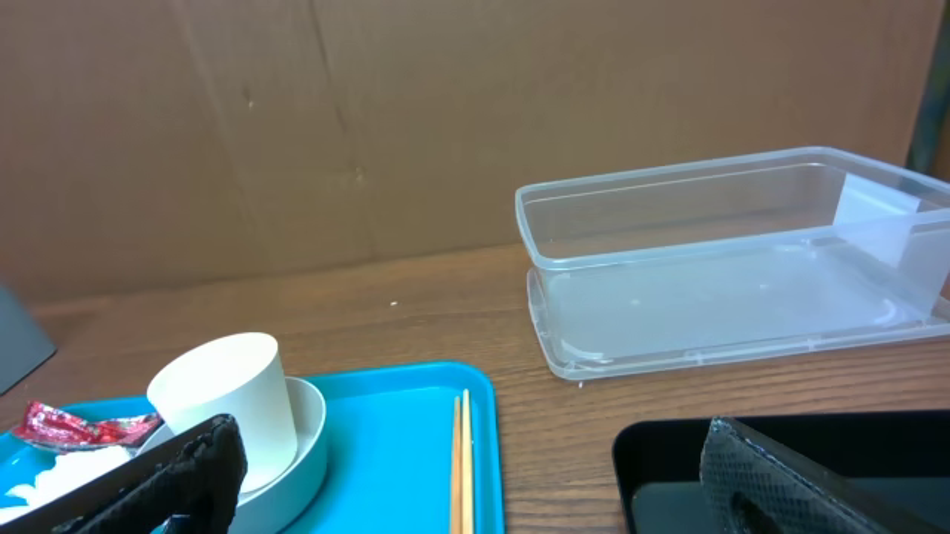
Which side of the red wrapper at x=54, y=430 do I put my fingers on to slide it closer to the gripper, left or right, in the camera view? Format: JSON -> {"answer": "left"}
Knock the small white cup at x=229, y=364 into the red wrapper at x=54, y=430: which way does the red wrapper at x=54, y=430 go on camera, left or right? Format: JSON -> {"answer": "left"}
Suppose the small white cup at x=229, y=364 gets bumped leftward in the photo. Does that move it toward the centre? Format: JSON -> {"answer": "no"}
